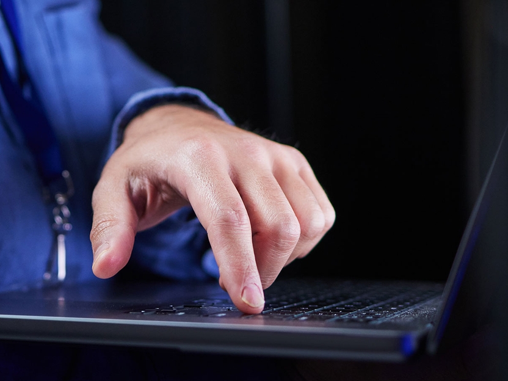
(1) Work out how far the laptop keyboard seen at <314, 302> is from the laptop seen at <212, 312>. Give it in m. Number only.
Solution: 0.075
(2) Camera-to-laptop seen at <212, 312> range? Give it in m. Number only.
Solution: 0.307
(3) Could you work out the distance between the point at <61, 366> and the point at <122, 212>? Give it in m. Number only.
Solution: 0.078
(4) Estimate how far the point at <242, 165> lies from the point at <181, 102> in the physical scene. Give it in m. Number only.
Solution: 0.169
(5) The laptop keyboard seen at <314, 302> is how far from the camera? Give it in m. Number only.
Solution: 0.361
